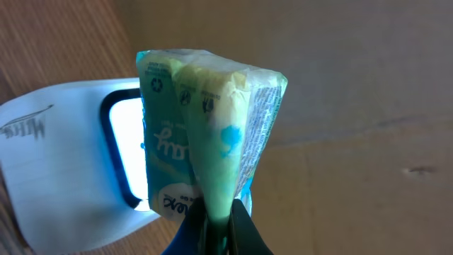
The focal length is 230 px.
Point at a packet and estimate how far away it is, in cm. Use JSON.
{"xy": [211, 95], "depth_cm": 7.2}
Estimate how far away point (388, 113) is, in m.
0.185
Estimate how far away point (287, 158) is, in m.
0.230
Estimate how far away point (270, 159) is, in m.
0.237
